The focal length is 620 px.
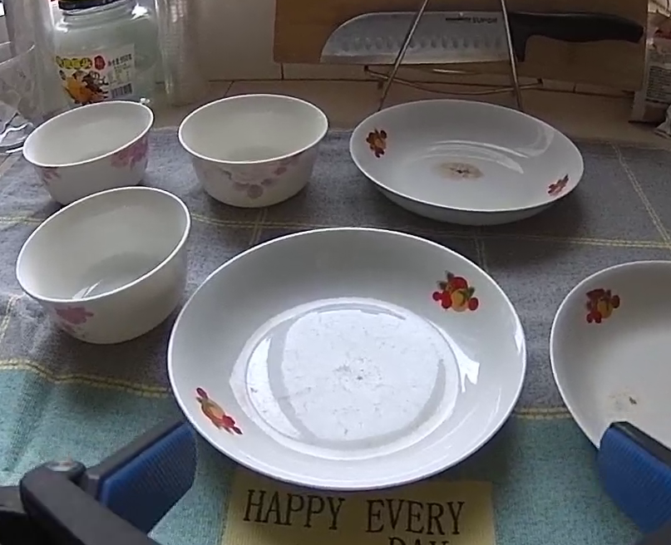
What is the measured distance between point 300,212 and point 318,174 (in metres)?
0.05

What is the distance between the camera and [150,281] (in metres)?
0.30

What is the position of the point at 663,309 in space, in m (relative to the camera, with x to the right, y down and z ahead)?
(0.198, 0.023, 0.337)

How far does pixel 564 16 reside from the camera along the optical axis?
1.594 ft

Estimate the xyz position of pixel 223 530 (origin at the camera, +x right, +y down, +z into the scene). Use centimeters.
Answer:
(-5.1, 11.3, 25.3)

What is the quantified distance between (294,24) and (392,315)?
1.038ft

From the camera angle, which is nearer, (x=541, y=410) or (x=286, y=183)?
(x=541, y=410)

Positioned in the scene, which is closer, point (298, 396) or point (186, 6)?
point (298, 396)

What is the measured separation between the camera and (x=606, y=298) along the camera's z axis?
1.094 ft

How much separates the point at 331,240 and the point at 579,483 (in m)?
0.20

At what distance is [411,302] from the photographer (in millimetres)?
353

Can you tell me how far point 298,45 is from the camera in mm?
536

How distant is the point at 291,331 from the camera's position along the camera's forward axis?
340 mm

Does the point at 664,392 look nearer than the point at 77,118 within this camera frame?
Yes

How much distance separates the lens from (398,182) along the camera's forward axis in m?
0.46

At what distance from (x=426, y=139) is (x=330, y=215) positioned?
0.13m

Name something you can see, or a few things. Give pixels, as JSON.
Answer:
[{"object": "wire rack", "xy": [472, 34]}]

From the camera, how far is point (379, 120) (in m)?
0.50
